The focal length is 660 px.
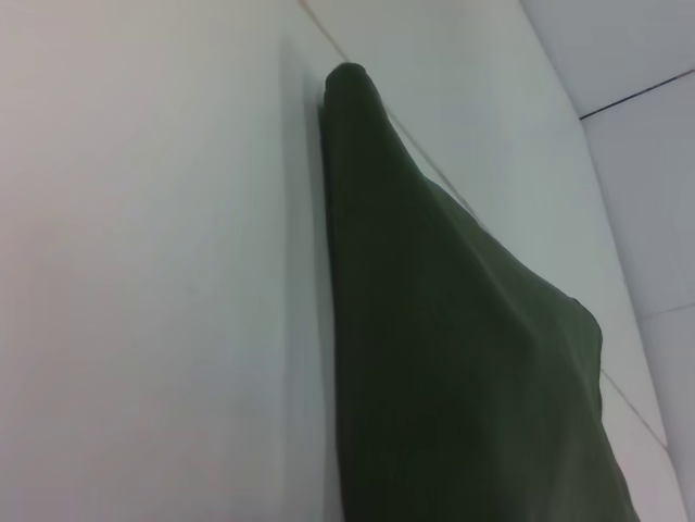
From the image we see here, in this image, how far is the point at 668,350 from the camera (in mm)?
898

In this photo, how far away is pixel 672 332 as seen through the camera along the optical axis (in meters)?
0.905

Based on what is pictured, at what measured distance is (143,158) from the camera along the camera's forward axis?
7.46 inches

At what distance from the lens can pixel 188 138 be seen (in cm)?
21.0

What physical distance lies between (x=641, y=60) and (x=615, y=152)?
0.469 ft

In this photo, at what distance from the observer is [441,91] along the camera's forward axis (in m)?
0.474

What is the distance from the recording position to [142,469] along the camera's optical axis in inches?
6.05

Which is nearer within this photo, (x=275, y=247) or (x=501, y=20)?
(x=275, y=247)

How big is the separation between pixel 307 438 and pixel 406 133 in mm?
225

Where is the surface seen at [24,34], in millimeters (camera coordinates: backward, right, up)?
(-168, -80, 58)

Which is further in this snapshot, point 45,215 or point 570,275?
point 570,275

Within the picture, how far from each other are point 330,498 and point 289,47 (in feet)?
0.623

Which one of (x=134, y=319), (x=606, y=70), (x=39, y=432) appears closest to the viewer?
(x=39, y=432)

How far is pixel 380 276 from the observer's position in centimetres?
24.6

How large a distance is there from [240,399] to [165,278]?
0.133 feet

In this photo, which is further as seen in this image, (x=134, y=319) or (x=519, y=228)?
(x=519, y=228)

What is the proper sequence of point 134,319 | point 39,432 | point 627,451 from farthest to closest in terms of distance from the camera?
1. point 627,451
2. point 134,319
3. point 39,432

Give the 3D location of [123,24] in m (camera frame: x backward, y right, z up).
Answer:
(-0.201, -0.065, 0.073)

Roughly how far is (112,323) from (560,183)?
27.25 inches

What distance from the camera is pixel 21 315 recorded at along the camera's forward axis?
14.2cm

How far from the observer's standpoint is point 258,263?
0.219 m

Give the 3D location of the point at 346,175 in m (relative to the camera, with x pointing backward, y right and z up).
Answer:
(-0.268, 0.003, 0.036)

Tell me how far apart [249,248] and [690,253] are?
886mm
